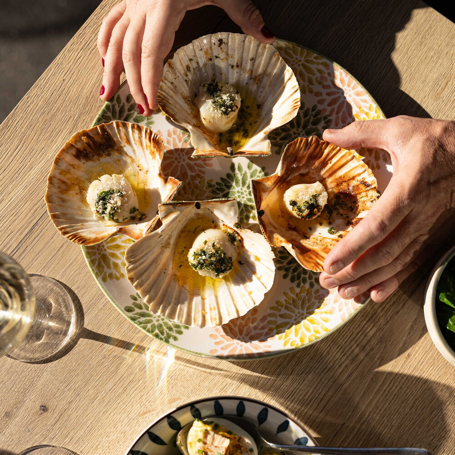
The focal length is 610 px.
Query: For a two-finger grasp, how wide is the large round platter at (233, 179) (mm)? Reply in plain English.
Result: In reality, the large round platter at (233, 179) is 271 mm wide.
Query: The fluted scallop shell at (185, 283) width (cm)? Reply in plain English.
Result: From the image, the width of the fluted scallop shell at (185, 283) is estimated at 12.5 cm.
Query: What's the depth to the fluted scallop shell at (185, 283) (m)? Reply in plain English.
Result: The fluted scallop shell at (185, 283) has a depth from the camera of 0.520 m.
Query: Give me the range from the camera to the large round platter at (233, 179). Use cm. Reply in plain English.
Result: Looking through the camera, the large round platter at (233, 179) is about 52.5 cm away.
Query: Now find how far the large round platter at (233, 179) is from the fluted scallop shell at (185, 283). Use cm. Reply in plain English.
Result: Going straight from the fluted scallop shell at (185, 283) to the large round platter at (233, 179) covers 9.8 cm.
